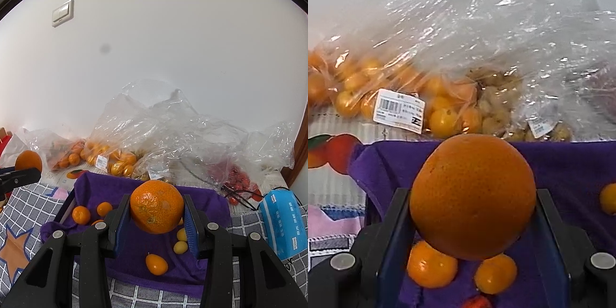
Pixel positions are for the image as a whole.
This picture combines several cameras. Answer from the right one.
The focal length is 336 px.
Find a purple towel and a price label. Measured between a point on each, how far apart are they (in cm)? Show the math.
Purple towel: pixel (586, 171), depth ≈ 35.5 cm
Price label: pixel (399, 112), depth ≈ 34.6 cm
Difference across the image ≈ 21.4 cm
Depth difference = 35.5 − 34.6 = 0.9 cm
Distance = √(difference across the image² + depth difference²) = √(21.4² + 0.9²) = 21.4 cm
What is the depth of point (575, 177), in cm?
35.3
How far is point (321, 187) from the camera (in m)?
0.294
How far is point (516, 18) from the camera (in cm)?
34.9
